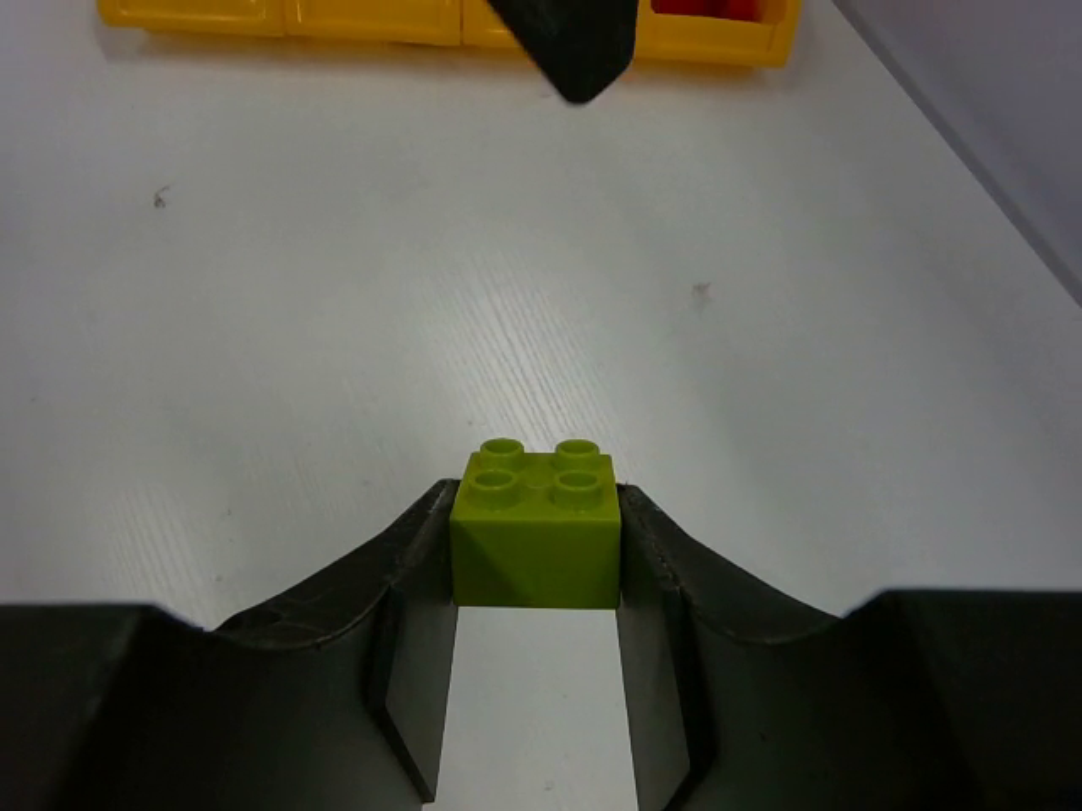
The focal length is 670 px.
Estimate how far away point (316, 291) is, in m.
0.41
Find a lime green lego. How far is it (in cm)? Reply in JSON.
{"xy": [535, 516], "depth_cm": 12.1}
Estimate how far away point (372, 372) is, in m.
0.40
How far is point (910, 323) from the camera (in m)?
0.45
